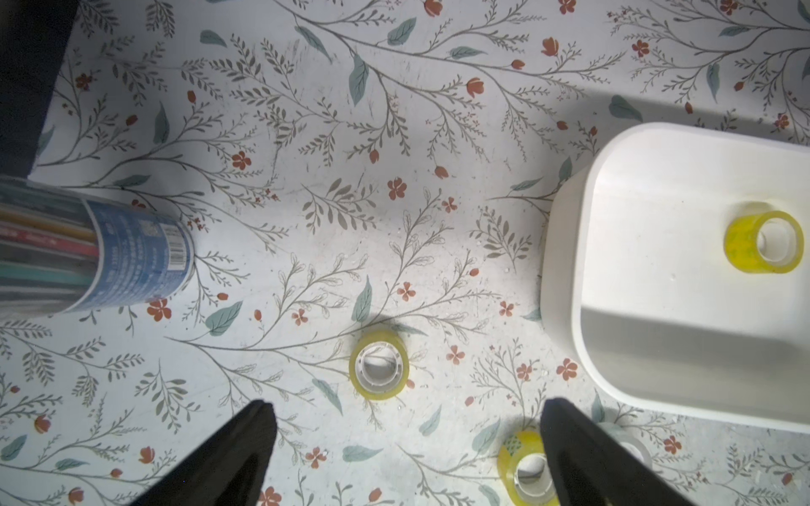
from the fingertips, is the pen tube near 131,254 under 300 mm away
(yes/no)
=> Yes
